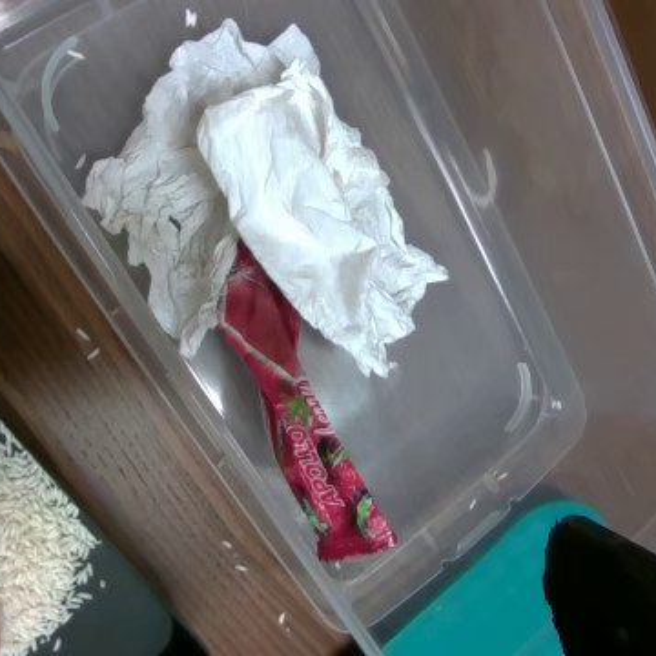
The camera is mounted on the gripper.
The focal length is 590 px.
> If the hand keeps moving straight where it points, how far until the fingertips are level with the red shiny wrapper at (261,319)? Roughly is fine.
15 cm.
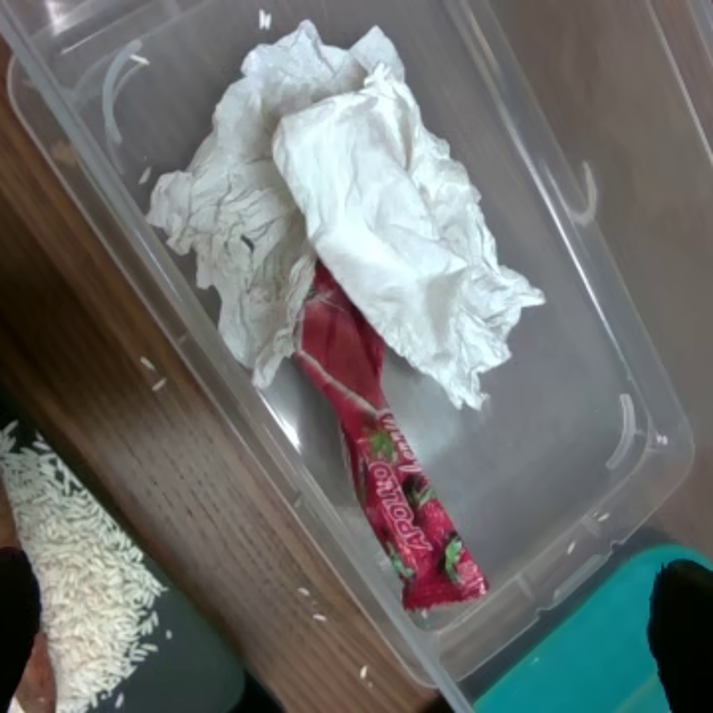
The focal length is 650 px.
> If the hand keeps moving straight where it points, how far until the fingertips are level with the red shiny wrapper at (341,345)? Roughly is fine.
15 cm.
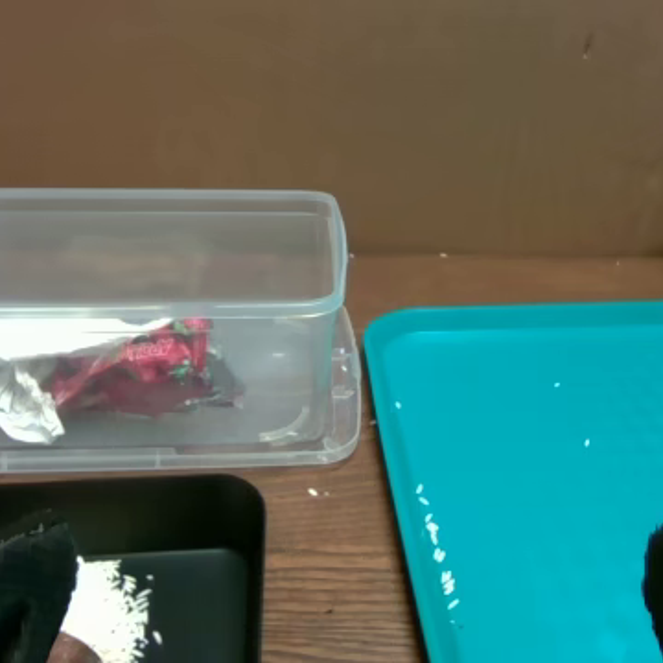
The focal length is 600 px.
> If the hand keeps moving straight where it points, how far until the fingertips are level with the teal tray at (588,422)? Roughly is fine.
25 cm.
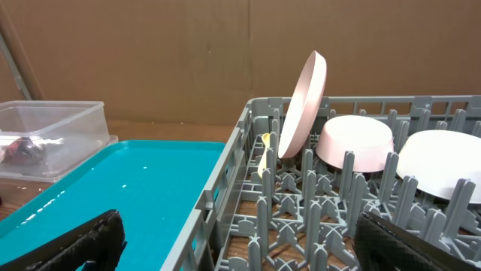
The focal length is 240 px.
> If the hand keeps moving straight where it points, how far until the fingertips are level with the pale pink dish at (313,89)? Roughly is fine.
25 cm.
